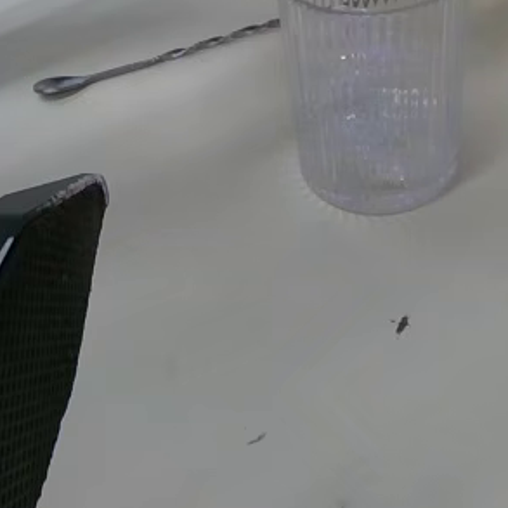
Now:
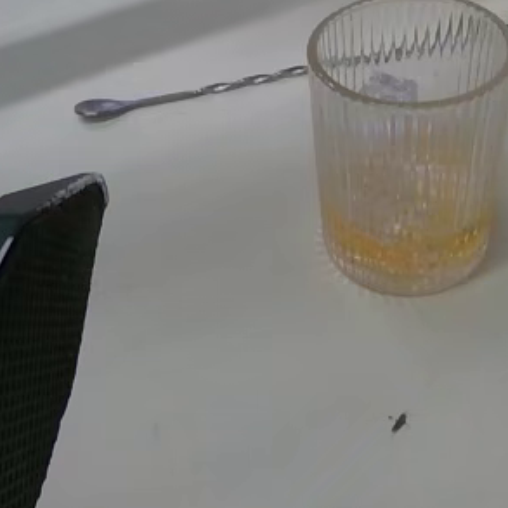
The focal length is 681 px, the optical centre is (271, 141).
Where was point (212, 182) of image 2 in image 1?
[185, 140]
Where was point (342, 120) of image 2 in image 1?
[317, 43]
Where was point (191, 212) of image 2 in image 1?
[169, 169]
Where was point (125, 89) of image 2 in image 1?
[82, 65]
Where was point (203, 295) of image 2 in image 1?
[194, 242]
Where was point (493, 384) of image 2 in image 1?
[481, 280]
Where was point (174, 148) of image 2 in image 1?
[141, 114]
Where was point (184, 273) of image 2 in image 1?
[172, 224]
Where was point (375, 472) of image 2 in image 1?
[386, 372]
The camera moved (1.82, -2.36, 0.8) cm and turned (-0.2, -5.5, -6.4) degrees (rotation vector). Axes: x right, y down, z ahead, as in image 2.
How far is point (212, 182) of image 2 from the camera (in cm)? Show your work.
Same point in image 1: (185, 140)
Lens distortion: small
Without the rotation = (185, 140) rotated by (0.2, 5.5, 6.4) degrees = (251, 132)
Shift in y = 132 - 182 = -50 px
Pixels from centre = 132 - 141 = -9 px
Depth = (focal length * move down - pixels from centre * move ahead) / shift = (681 * (-2.36) - (-9) * 0.8) / (-50) = (-1607.16 - (-7.2)) / (-50) = -1599.96 / (-50) = 32.0 cm
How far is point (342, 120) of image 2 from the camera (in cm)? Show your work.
Same point in image 1: (317, 43)
Lens distortion: small
Without the rotation = (317, 43) rotated by (0.2, 5.5, 6.4) degrees = (394, 49)
Shift in y = 49 - 120 = -71 px
Pixels from centre = 49 - 141 = -92 px
Depth = (focal length * move down - pixels from centre * move ahead) / shift = (681 * (-2.36) - (-92) * 0.8) / (-71) = (-1607.16 - (-73.6)) / (-71) = -1533.56 / (-71) = 21.6 cm
